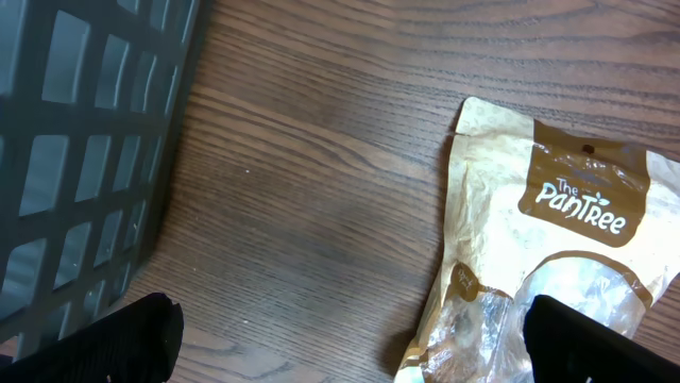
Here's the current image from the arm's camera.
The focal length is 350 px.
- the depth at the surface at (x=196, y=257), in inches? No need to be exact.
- About 9 in.
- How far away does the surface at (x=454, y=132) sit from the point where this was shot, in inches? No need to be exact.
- About 9 in.
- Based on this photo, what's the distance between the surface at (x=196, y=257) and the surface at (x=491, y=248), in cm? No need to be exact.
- About 19 cm.
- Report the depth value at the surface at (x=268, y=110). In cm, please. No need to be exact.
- About 22 cm.
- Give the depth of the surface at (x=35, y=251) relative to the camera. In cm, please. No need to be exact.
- About 11 cm.
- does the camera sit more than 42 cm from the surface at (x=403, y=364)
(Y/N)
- N.
